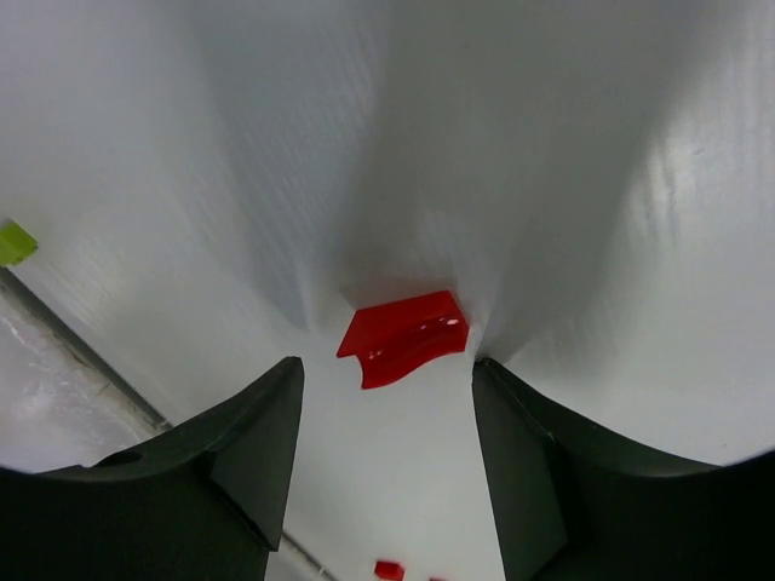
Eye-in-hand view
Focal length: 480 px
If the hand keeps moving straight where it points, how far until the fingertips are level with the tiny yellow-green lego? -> around 4.1 cm
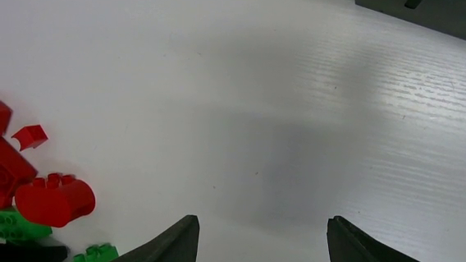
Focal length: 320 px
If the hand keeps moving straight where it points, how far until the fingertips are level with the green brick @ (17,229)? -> around 9.3 cm
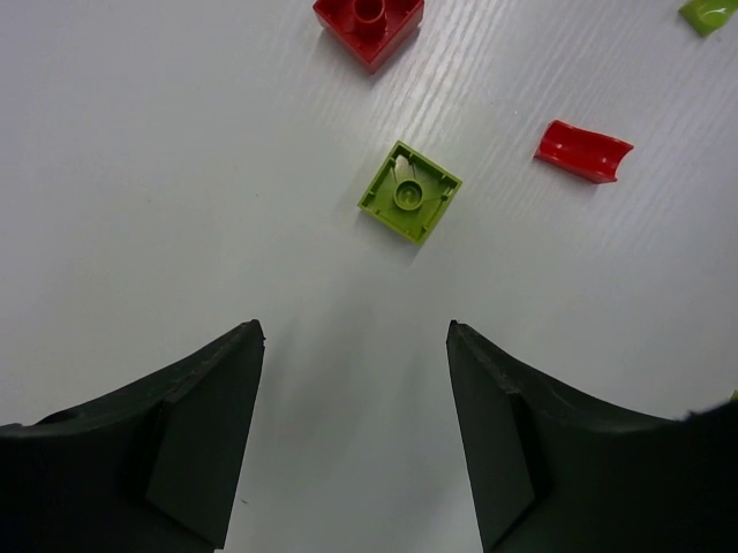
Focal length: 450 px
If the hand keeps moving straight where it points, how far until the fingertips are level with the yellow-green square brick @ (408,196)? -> around 7.2 cm
